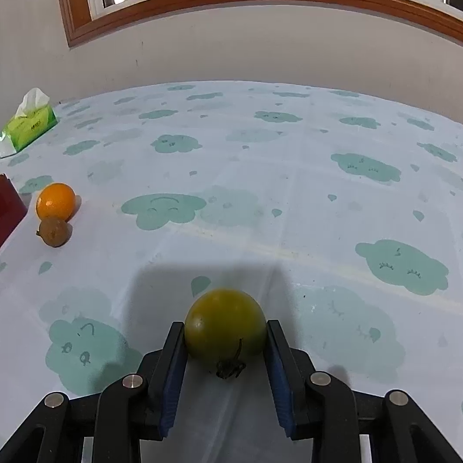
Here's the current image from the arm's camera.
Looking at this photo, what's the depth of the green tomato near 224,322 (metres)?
Maybe 0.100 metres.
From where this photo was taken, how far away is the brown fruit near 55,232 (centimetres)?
Approximately 17.3 centimetres.
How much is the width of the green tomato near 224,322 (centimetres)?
Roughly 3.3 centimetres.
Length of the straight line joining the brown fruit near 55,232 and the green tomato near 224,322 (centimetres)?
That's roughly 15.5 centimetres.
